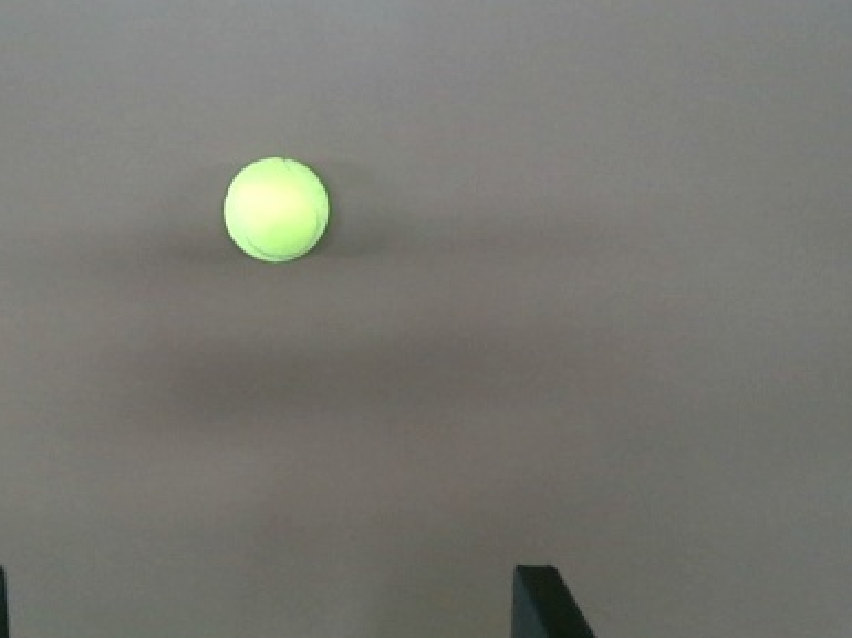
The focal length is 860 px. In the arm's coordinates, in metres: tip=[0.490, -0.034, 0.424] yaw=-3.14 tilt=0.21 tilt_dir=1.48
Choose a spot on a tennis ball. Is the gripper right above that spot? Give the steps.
Tennis ball: at (277, 207)
Going straight down, the gripper lands at: (310, 175)
Gap right in the picture ≈ -0.020 m
Gap up in the picture ≈ -0.015 m
Picture right, in the arm's axes = (cos(yaw), sin(yaw)) = (cos(-3.14), sin(-3.14)) = (-1.000, -0.002)
Picture up, in the arm's axes = (-sin(yaw), cos(yaw)) = (0.002, -1.000)
Move = gap right · picture right + gap up · picture up = -0.020 · (-1.000, -0.002) + (-0.015) · (0.002, -1.000) = (0.020, 0.015) m
Target = tip + move = (0.490, -0.034) + (0.020, 0.015) = (0.510, -0.019) m
Distance to move = √(0.020² + 0.015²) = 0.025 m
Lined up (within 0.02 m)? 0.025 ≥ 0.02, so no
